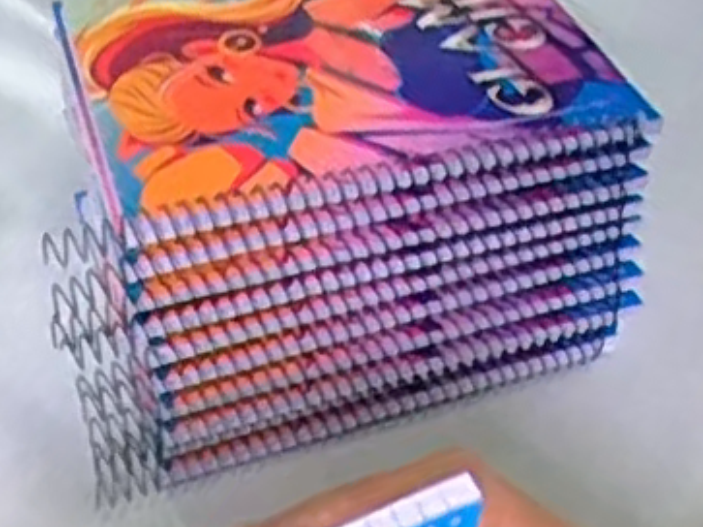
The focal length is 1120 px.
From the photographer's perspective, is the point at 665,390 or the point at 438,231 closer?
the point at 438,231

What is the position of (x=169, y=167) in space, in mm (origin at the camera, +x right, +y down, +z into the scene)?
(-61, -32, 375)

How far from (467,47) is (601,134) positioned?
0.229ft

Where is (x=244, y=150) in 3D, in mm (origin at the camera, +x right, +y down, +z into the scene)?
(-37, -39, 388)

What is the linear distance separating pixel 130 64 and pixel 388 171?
113 mm

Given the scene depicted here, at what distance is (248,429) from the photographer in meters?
0.42

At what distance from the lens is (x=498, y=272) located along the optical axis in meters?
0.43

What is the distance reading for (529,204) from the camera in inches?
16.14

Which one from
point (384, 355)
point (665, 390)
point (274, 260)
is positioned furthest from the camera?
point (665, 390)

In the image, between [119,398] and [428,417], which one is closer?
[119,398]

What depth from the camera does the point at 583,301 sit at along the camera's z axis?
17.60 inches

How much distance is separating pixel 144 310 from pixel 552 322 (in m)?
0.16

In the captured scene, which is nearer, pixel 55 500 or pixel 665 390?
pixel 55 500

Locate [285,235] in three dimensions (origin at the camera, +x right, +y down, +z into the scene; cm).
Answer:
(-2.2, -1.0, 38.0)

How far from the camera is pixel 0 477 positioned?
0.42 m

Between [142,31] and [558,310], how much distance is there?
0.645ft

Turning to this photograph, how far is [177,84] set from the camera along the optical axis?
1.353 feet

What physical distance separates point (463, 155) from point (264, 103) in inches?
3.00

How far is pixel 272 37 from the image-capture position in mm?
440

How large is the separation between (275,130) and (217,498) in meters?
0.14

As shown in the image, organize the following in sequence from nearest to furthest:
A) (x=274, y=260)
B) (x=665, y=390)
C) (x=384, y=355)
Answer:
(x=274, y=260)
(x=384, y=355)
(x=665, y=390)

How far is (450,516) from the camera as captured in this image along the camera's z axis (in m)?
0.26

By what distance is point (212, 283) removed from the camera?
0.38 metres
